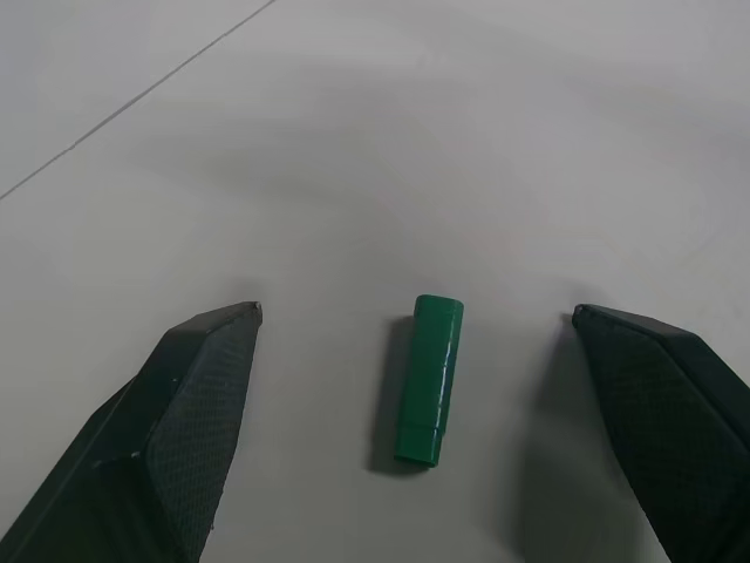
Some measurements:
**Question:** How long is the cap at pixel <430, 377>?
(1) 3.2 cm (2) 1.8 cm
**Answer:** 1

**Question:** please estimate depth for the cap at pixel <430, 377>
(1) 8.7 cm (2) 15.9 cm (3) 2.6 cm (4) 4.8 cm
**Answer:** 1

